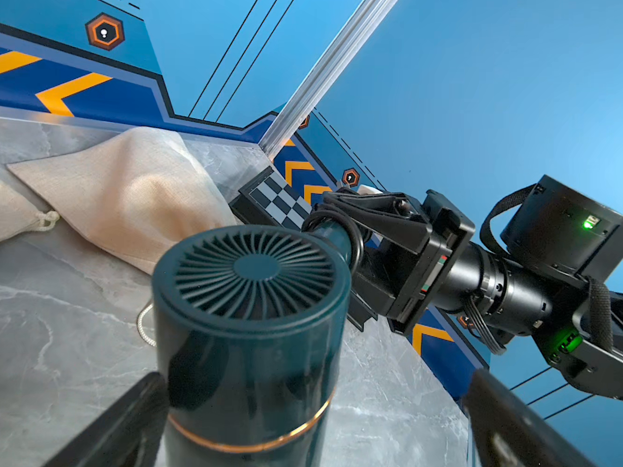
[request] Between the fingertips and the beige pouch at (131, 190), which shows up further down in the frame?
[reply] In the frame, the fingertips appear further down.
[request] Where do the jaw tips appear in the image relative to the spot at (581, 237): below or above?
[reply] The jaw tips appear below the spot at (581, 237) in the image.
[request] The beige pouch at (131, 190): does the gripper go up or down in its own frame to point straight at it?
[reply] To aim directly at the beige pouch at (131, 190), the end effector must shift, in its own frame, down.
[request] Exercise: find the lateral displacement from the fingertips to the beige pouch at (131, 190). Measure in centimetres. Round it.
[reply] For the fingers to line up with the beige pouch at (131, 190), the hand should shift 19 cm to the left.
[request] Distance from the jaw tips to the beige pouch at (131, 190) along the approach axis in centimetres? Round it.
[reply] In the gripper's forward direction, the gap from the tips to the beige pouch at (131, 190) measures 23 cm.
